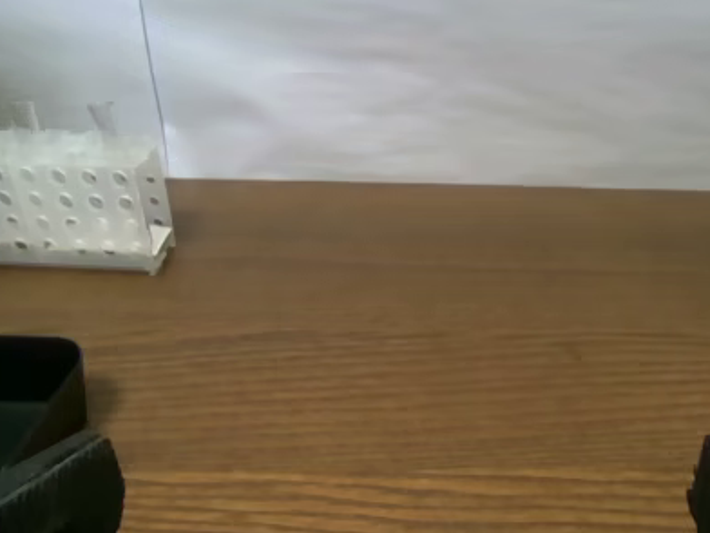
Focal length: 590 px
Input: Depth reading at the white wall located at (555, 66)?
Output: 0.570 metres
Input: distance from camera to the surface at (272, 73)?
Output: 0.583 metres
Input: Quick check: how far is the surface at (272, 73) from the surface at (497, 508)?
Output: 0.451 metres
